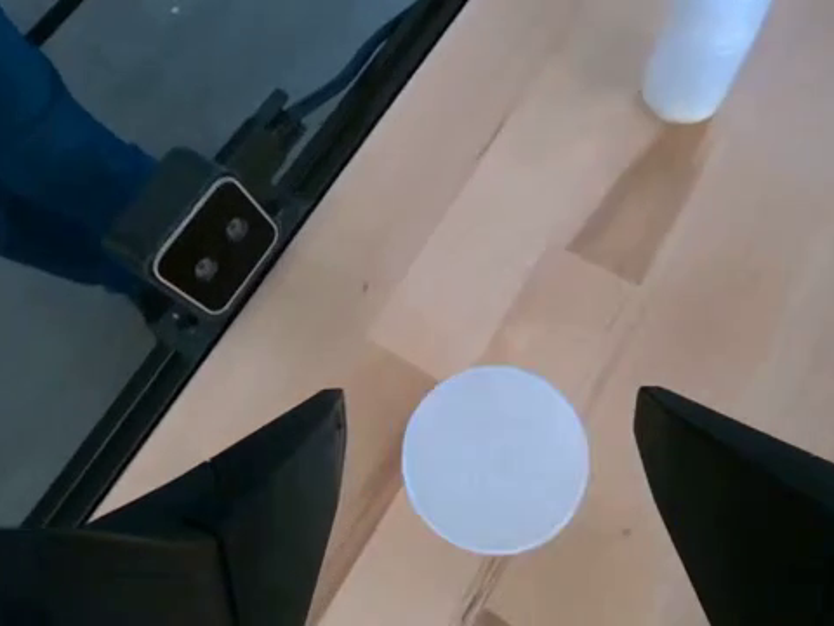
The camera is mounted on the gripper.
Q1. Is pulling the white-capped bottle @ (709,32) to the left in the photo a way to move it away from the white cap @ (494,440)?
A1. No.

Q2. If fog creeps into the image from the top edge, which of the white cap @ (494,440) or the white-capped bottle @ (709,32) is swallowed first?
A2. The white-capped bottle.

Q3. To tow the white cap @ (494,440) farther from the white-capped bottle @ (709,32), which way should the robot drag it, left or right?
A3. Left.

